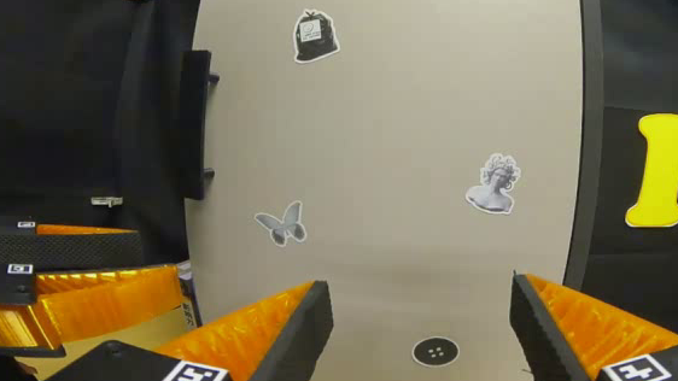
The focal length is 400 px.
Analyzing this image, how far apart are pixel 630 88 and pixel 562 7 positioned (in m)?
0.616

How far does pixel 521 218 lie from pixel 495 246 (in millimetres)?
33

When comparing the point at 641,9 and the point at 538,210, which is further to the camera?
the point at 641,9

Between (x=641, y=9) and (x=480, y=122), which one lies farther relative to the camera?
(x=641, y=9)

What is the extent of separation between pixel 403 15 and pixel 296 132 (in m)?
0.145

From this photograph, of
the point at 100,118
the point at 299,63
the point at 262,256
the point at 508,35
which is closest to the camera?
the point at 508,35

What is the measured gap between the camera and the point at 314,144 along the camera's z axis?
327mm

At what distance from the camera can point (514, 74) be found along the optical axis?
0.258 meters

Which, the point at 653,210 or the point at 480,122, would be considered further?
the point at 653,210

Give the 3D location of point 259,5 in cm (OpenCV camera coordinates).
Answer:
(-8.4, -19.5, 32.8)

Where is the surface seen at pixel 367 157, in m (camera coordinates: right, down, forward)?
(0.023, -0.030, 0.312)

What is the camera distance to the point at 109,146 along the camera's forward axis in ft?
3.394

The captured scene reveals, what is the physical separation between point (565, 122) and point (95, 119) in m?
1.163

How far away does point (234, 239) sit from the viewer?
379 mm

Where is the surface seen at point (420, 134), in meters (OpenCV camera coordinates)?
(0.063, -0.049, 0.293)

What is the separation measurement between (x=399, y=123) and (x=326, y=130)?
2.50 inches

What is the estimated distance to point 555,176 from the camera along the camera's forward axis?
0.263m

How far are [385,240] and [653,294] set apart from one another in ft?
2.795

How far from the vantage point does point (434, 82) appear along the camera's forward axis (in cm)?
28.1

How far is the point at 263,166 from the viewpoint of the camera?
1.151ft

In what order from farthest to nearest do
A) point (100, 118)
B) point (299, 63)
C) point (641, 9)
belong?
point (100, 118) > point (641, 9) > point (299, 63)

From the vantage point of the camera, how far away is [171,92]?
995mm

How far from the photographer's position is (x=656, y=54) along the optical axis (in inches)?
23.38
